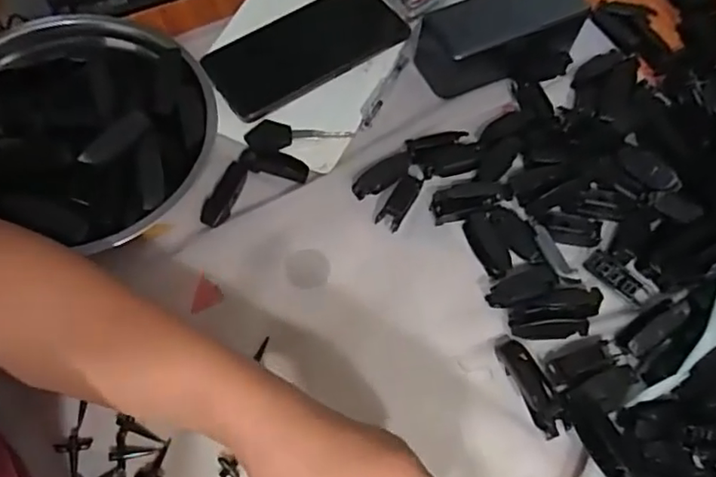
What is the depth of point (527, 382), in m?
0.377
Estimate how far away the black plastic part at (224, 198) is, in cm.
44.7
